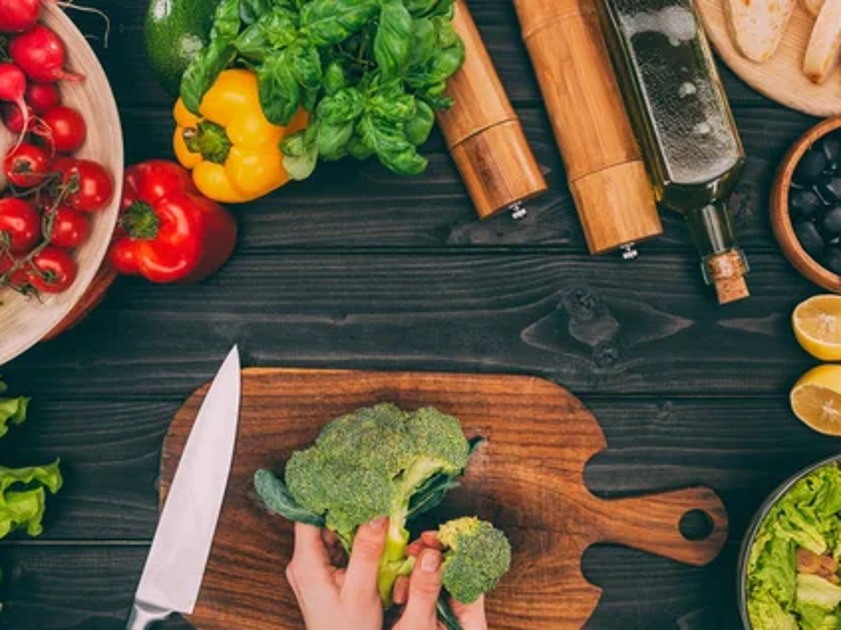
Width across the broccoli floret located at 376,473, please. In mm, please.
The span of the broccoli floret located at 376,473 from edge to edge is 121mm.
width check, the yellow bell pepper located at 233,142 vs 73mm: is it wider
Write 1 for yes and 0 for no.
1
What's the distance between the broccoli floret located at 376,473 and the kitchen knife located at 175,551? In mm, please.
The broccoli floret located at 376,473 and the kitchen knife located at 175,551 are 174mm apart.
